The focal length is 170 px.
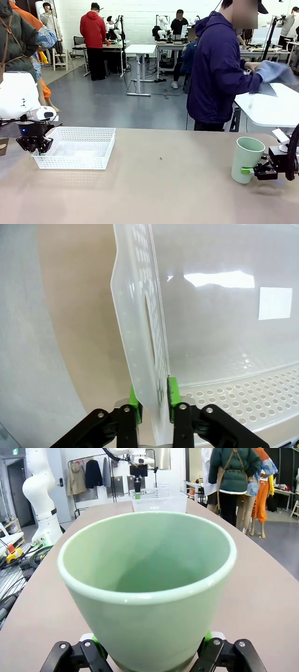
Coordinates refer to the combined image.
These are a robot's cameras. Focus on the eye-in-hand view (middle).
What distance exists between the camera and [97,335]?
0.548 feet

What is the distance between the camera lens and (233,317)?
0.502ft

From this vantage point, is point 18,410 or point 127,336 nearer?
point 127,336

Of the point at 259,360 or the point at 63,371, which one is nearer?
the point at 259,360

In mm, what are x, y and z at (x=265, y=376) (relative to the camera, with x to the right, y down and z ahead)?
(145, 48, 173)

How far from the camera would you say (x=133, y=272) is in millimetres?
81

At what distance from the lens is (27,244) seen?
81.5 cm

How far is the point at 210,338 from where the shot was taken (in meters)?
0.163

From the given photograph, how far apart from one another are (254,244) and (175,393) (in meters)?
0.153

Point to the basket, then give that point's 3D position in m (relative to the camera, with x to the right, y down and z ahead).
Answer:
[135,317], at (-0.007, -0.011, 0.087)

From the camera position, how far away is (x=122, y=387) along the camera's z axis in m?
0.194

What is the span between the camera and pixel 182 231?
0.123 metres

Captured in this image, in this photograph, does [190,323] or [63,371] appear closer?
[190,323]

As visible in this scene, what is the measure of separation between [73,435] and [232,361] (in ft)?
0.556

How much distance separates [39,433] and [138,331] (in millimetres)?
2624

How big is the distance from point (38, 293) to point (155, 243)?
3.759ft

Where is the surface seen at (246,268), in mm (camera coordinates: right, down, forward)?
(91, -66, 132)

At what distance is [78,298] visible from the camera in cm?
15.2
